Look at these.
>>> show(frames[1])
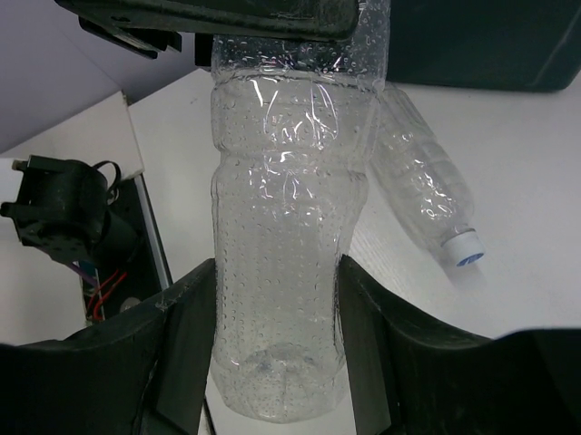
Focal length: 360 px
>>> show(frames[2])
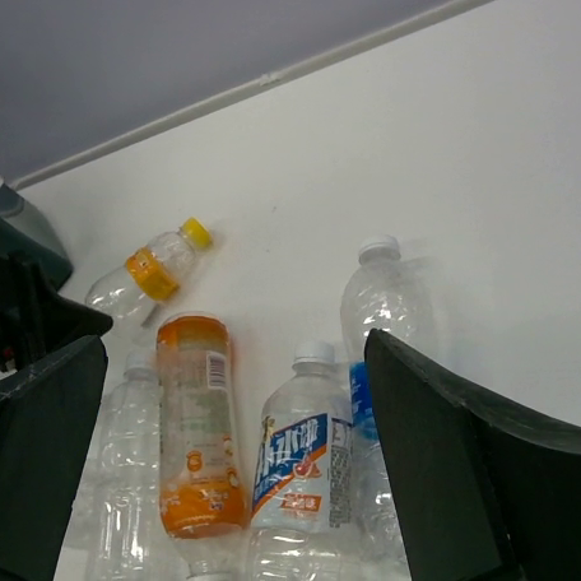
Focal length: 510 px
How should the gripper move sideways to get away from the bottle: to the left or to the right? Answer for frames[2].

Right.

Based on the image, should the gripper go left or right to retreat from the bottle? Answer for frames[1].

Left.

